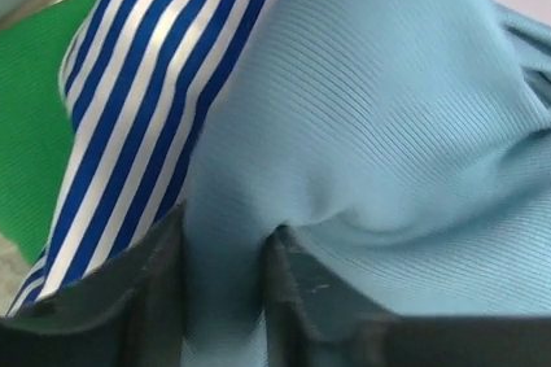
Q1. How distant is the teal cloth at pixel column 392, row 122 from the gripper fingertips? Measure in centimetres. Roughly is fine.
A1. Straight-line range from the fingertips to the teal cloth at pixel column 392, row 122: 5 cm.

